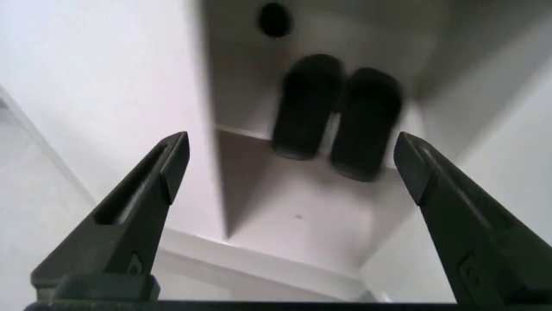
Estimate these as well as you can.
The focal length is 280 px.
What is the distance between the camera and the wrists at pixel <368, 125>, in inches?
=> 15.1 in
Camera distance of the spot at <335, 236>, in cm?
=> 53.9 cm
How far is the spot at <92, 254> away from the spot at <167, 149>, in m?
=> 0.050 m
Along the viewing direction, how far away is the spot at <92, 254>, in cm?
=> 6.8 cm
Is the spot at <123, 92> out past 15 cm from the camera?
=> yes
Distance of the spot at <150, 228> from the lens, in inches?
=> 3.6 in
